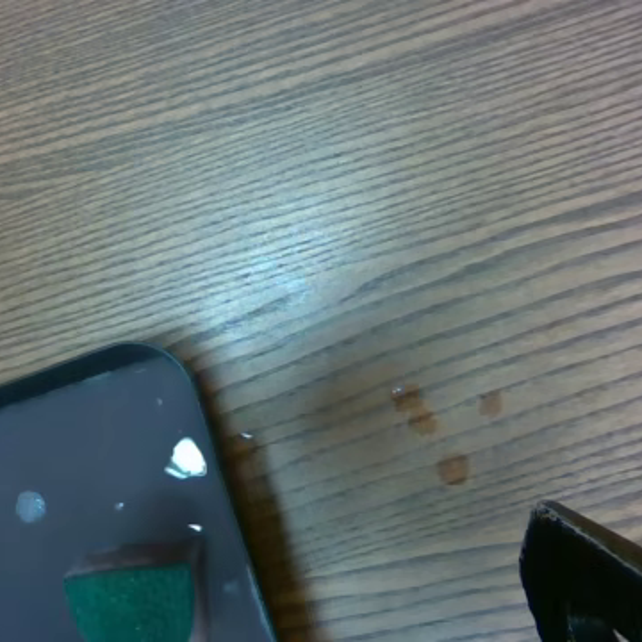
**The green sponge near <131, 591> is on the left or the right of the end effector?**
Left

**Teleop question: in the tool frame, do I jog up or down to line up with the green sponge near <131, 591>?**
Down

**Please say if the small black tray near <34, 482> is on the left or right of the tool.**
Left

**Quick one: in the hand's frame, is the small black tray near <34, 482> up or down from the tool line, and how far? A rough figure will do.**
Down: 10 centimeters

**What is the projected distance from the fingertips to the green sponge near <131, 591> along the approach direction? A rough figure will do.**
9 centimeters

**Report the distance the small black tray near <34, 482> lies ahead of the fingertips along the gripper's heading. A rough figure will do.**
13 centimeters

